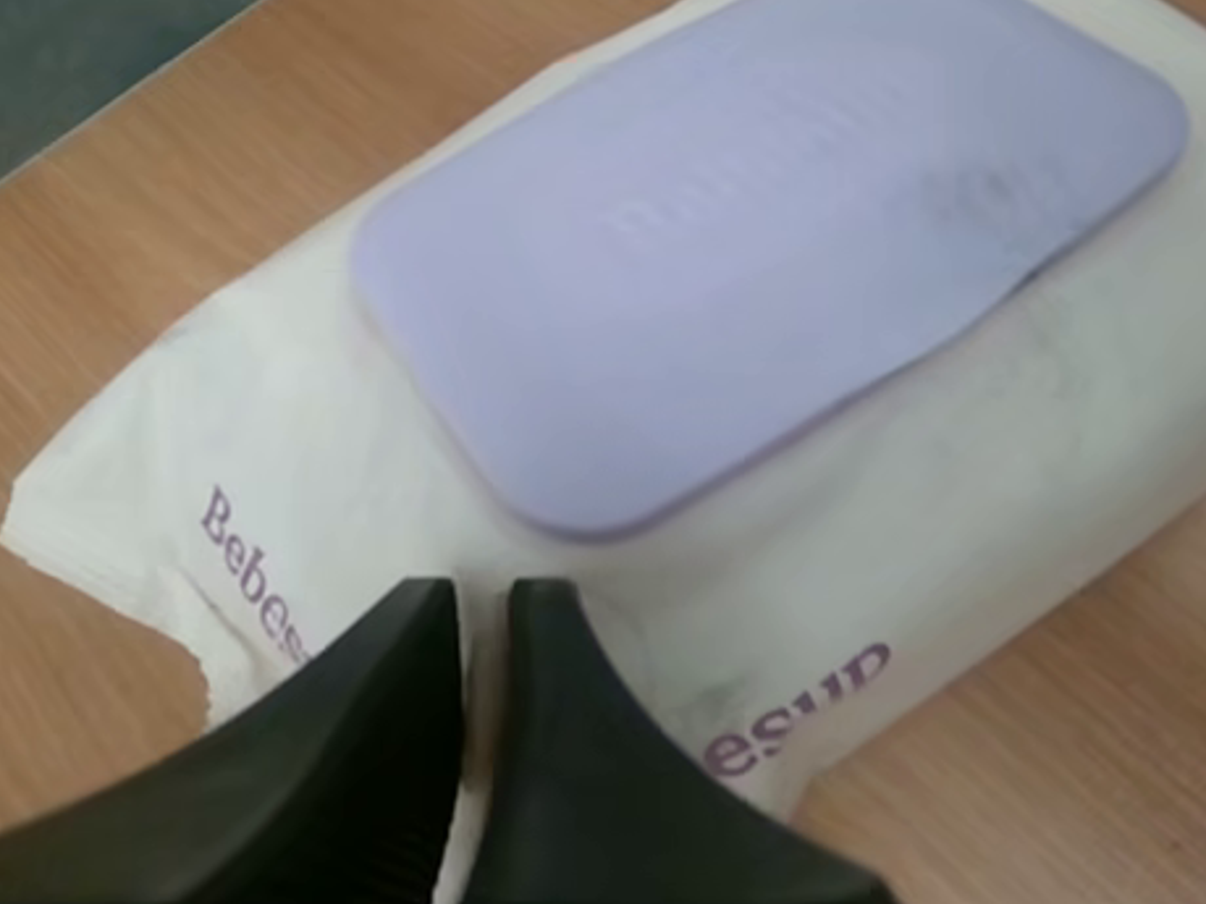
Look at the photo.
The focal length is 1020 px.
Prompt: What is the maximum extent of the lilac lid? Round it.
Response: About 11 centimetres.

